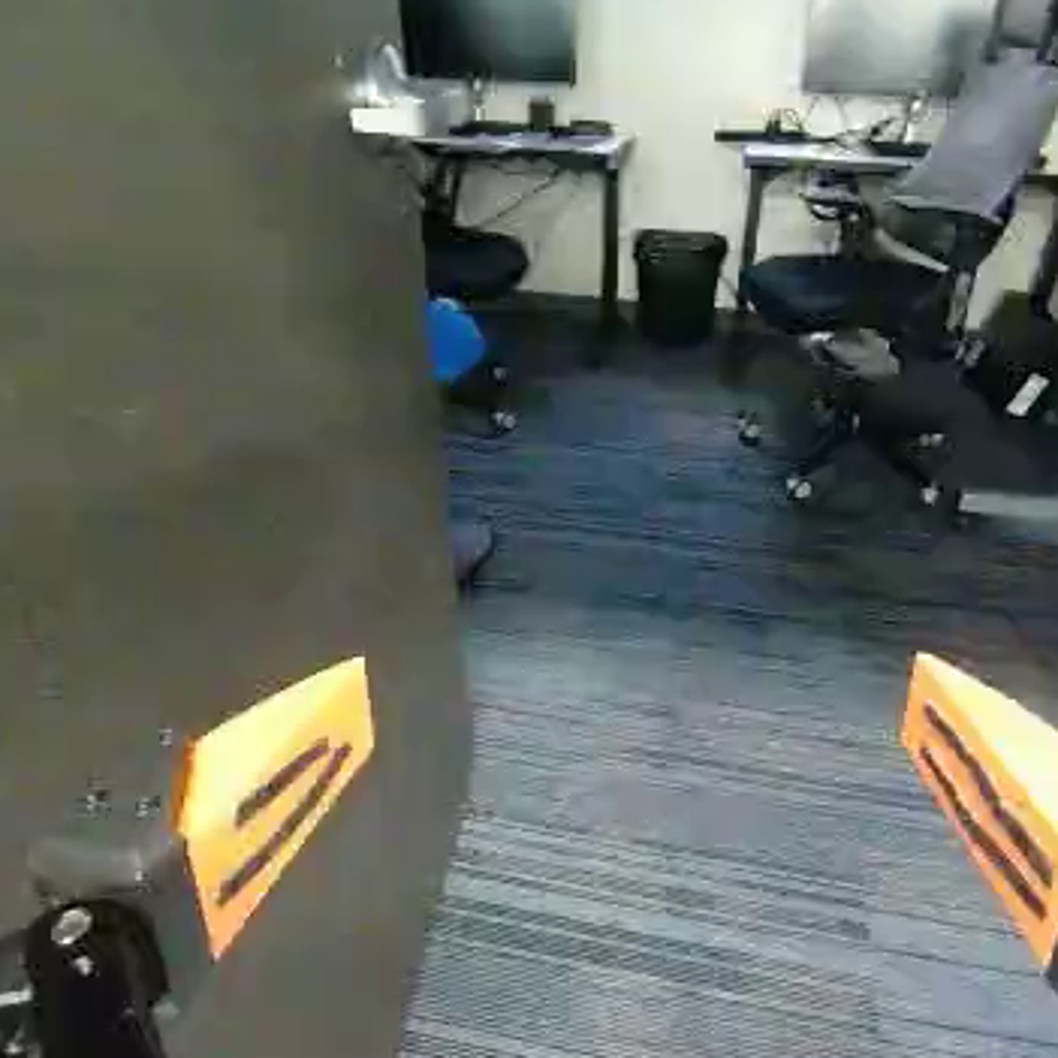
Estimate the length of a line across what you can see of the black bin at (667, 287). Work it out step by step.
Real span ≈ 31.8 cm
Opposite edges: (637, 287), (715, 287)
Span in pixels = 715 − 637 = 78 px
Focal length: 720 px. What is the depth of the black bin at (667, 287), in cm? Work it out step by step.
Distance = focal length × real span ÷ span in pixels = 720 × 31.8 ÷ 78 = 293.5 cm
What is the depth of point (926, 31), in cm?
242.3
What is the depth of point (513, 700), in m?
1.373
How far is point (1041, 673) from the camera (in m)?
1.461
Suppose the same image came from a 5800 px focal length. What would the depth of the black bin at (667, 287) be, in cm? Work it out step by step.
Distance = focal length × real span ÷ span in pixels = 5800 × 31.8 ÷ 78 = 2364.6 cm
